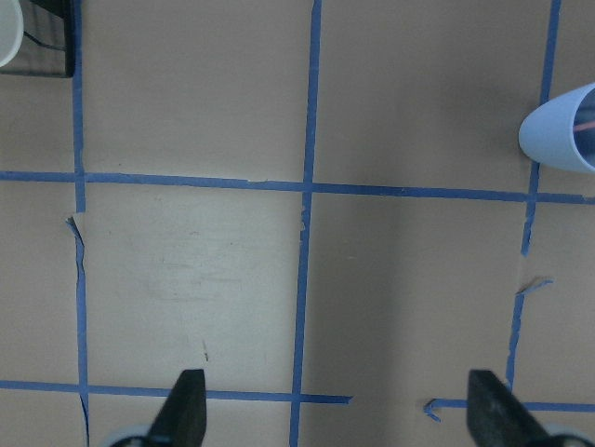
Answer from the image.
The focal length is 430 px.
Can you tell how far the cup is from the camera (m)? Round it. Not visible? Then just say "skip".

The cup sits 0.36 metres from the camera.

